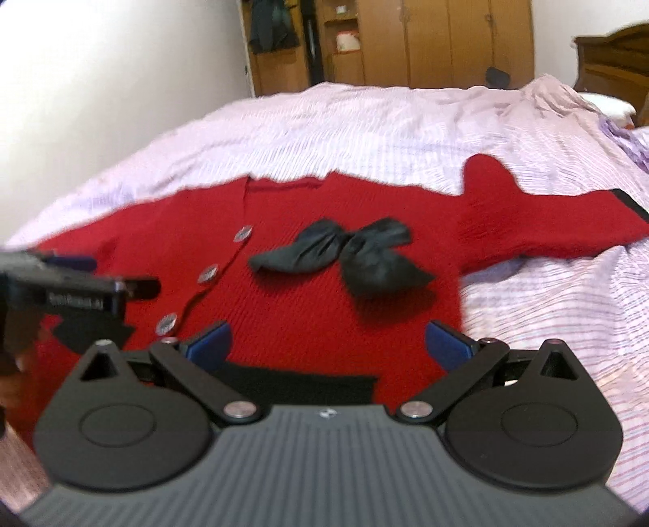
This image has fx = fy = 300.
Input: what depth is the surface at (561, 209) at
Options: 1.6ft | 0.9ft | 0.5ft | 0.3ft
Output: 0.9ft
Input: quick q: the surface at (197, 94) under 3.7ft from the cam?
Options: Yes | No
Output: No
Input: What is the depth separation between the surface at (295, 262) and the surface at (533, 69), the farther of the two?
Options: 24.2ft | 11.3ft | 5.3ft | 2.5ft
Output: 5.3ft
